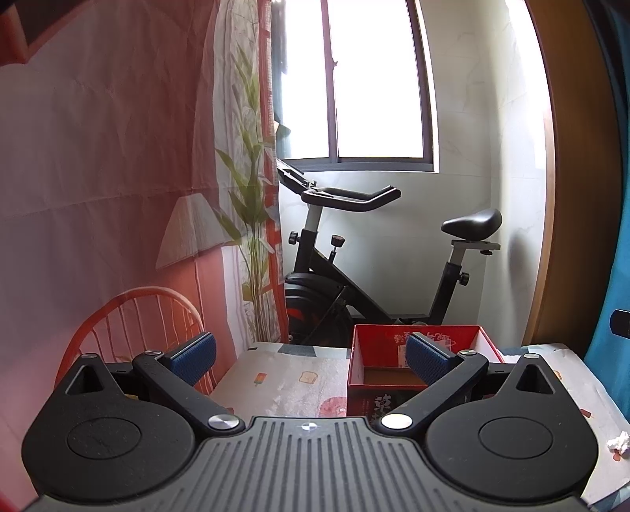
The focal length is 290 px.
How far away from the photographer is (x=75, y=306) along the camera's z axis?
0.29 metres

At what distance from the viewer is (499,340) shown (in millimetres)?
1020

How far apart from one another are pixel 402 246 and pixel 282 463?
1.37 metres

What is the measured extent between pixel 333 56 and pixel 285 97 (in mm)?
360

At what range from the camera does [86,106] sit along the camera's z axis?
0.26 m

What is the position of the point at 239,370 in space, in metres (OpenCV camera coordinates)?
(-0.177, 0.265, 0.697)

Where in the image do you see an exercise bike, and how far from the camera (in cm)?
[360, 297], 116.0 cm

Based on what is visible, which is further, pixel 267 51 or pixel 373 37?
pixel 373 37

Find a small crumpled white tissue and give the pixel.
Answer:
(617, 444)

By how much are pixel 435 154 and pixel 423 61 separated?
1.756 ft

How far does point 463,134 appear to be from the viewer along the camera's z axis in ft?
3.70

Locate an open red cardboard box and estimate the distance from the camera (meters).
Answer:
[384, 351], 0.654 meters

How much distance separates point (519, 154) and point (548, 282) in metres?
0.49

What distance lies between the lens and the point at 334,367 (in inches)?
27.91

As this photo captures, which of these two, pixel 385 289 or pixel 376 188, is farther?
pixel 385 289

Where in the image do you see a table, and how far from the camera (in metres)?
(284, 384), 0.647 metres

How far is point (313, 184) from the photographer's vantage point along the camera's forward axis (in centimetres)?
113.5

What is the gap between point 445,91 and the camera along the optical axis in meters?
1.09

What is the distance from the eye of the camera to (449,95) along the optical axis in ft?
3.58

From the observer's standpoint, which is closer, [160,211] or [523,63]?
[160,211]

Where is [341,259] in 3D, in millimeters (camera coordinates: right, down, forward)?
(151, -32, 1435)
